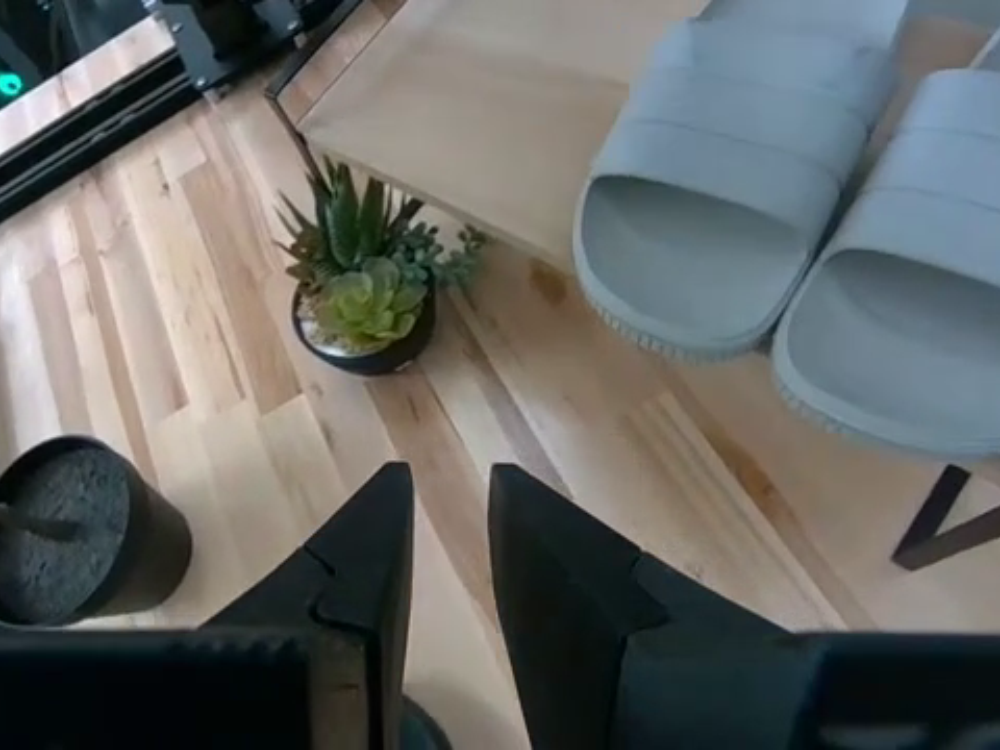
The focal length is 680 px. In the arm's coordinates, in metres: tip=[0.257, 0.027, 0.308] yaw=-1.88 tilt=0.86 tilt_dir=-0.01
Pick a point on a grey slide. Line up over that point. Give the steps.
Grey slide: at (721, 167)
Going straight down, the gripper lands at: (601, 653)
Error right in the picture: about 0.080 m
Error up in the picture: about 0.158 m
Picture right, in the arm's axes = (cos(yaw), sin(yaw)) = (cos(-1.88), sin(-1.88)) = (-0.304, -0.953)
Picture up, in the arm's axes = (-sin(yaw), cos(yaw)) = (0.953, -0.304)
Move = error right * picture right + error up * picture up = 0.080 * (-0.304, -0.953) + 0.158 * (0.953, -0.304) = (0.126, -0.124) m
New position = tip + move = (0.257, 0.027) + (0.126, -0.124) = (0.383, -0.097) m
Length of the move = sqrt(0.126^2 + (-0.124)^2) = 0.177 m
Lined up before moving (within 0.02 m)? 0.177 >= 0.02, so no
